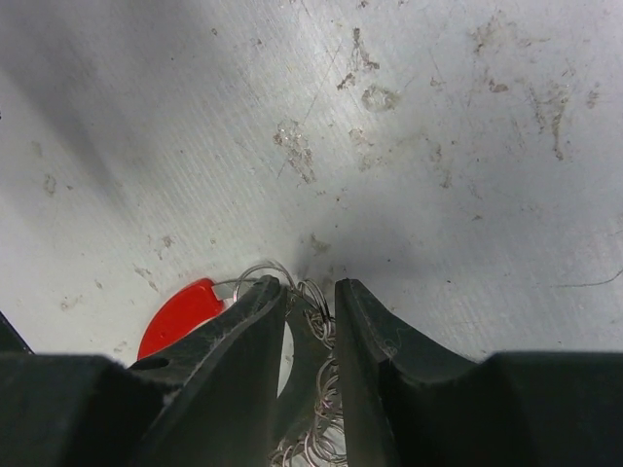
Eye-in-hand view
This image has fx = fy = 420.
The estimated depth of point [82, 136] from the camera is 17.1cm.
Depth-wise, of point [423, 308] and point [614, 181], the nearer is point [614, 181].
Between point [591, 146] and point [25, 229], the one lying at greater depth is point [25, 229].
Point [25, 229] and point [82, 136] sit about 7.3cm from each other.
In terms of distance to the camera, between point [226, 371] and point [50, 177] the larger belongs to point [50, 177].
